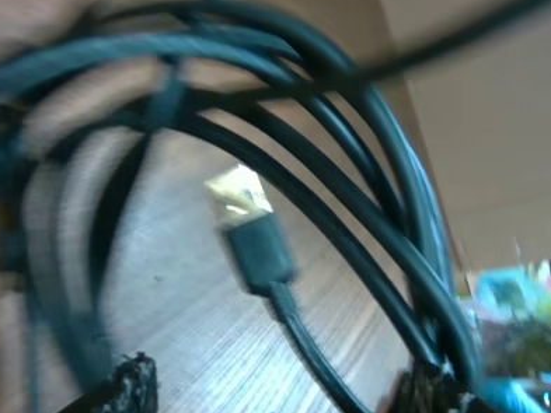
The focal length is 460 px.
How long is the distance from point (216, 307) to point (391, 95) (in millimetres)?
531

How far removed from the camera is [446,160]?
82.4cm

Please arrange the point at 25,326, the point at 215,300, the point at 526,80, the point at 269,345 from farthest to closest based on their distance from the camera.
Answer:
the point at 526,80
the point at 269,345
the point at 215,300
the point at 25,326

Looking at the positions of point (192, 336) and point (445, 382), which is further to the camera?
point (192, 336)

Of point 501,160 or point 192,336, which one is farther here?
point 501,160

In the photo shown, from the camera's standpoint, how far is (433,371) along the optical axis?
8.5 centimetres

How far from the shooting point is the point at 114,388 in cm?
7.6

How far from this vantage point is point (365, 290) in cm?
53.3

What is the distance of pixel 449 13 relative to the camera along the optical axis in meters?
0.741

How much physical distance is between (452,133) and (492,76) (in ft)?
0.375

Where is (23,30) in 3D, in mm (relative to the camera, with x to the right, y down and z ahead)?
(-141, -99, 262)

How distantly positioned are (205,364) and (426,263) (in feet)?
0.822

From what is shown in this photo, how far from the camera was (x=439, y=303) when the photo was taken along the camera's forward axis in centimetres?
9.9

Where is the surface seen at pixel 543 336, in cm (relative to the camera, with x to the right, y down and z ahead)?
(126.7, 61.6, 206.9)

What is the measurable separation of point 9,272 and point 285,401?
0.242m

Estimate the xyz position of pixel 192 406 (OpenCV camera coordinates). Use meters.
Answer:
(-0.055, 0.134, 0.300)

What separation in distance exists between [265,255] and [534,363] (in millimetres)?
2339

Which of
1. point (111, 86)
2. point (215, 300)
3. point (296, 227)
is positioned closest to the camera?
point (111, 86)

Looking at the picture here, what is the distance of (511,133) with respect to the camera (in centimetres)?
75.7

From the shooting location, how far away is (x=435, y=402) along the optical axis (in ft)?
0.263

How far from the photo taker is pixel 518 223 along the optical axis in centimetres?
80.5

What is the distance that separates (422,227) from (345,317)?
1.307 ft

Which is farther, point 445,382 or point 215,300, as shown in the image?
point 215,300
